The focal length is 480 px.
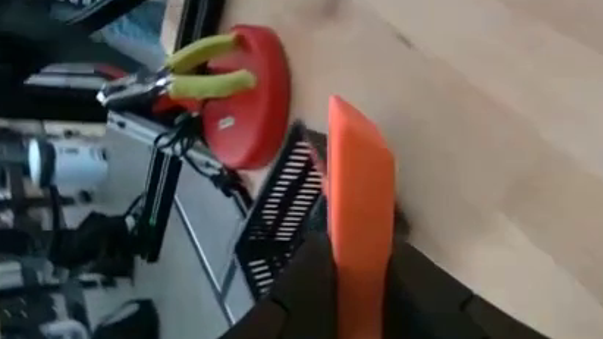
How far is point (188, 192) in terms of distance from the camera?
2.156 feet

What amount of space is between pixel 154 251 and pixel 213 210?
0.232 meters

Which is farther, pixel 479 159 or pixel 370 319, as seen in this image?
pixel 479 159

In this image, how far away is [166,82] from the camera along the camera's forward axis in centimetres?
42.9

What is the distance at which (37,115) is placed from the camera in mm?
541

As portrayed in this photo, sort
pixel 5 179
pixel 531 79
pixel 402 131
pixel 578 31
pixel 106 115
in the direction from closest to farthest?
pixel 578 31 < pixel 531 79 < pixel 402 131 < pixel 106 115 < pixel 5 179

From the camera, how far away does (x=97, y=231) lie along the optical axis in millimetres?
710

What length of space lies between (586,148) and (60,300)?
422.5 cm

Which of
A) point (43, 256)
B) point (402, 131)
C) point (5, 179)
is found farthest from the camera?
point (5, 179)

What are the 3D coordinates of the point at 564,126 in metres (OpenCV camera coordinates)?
(0.131, -0.021, 0.234)

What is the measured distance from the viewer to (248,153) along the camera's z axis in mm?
468

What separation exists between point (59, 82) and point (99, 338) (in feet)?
11.019

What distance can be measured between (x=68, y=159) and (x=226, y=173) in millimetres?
4220

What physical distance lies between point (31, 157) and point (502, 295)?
15.387ft

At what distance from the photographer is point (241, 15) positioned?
522 mm

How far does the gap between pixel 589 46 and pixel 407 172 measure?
134mm

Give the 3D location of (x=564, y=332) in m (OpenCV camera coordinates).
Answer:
(0.132, 0.082, 0.234)

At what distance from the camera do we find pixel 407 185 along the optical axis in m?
0.323

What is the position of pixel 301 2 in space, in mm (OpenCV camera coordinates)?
(0, -149, 427)

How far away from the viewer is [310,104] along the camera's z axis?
1.366ft

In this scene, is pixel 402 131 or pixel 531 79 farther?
pixel 402 131

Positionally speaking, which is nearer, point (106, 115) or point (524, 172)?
point (524, 172)

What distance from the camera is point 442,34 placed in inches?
11.66
